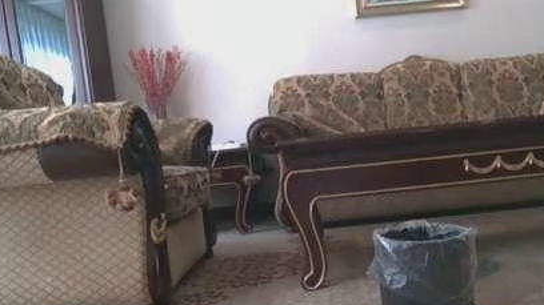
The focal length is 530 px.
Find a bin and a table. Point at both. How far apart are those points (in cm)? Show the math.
Bin: pixel (426, 285), depth: about 112.8 cm
Table: pixel (520, 153), depth: about 174.5 cm
Offset in the image plane: about 55.1 cm
Depth offset = 174.5 - 112.8 = 61.7 cm
Total distance = sqrt(offset in the image plane^2 + depth offset^2) = sqrt(55.1^2 + 61.7^2) = 82.7 cm
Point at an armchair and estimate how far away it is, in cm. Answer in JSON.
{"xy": [28, 205], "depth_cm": 152.1}
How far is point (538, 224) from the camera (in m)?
2.497
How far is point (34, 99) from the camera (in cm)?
208.4
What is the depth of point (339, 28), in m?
3.751
